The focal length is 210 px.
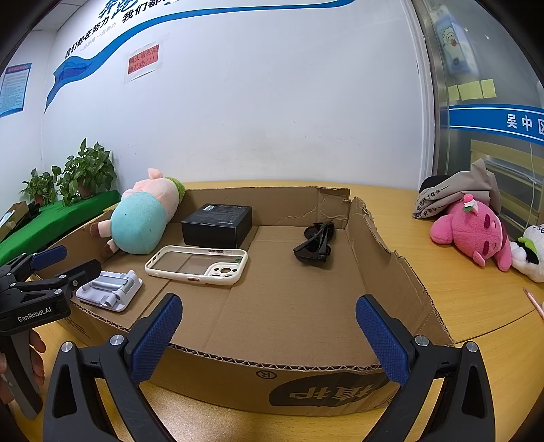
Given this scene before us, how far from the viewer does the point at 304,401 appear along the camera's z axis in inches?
3.95

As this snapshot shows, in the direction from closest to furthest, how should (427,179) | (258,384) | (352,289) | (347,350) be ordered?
1. (258,384)
2. (347,350)
3. (352,289)
4. (427,179)

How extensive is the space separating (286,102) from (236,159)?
331 millimetres

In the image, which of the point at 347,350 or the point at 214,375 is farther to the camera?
the point at 347,350

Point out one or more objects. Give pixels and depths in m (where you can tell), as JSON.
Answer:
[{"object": "pink plush", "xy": [473, 231]}, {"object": "wooden table", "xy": [476, 296]}, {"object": "white wall", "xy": [272, 119], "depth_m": 0.774}]

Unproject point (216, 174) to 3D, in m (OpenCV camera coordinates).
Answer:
(-0.241, -0.277, 0.913)

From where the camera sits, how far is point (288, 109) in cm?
74.8

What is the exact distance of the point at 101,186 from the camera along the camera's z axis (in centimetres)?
91.0

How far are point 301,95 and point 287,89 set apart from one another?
2.45 inches

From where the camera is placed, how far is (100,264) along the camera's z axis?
0.157 m

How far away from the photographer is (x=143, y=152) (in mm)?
907

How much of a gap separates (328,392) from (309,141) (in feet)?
2.821

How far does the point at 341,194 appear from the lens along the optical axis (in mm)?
382

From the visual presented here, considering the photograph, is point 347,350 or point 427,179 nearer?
point 347,350

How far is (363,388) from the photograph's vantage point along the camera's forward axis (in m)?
0.089

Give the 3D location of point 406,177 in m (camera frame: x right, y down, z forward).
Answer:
(0.628, -0.261, 0.781)

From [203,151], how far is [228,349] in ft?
2.944

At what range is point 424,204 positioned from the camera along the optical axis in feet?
1.456
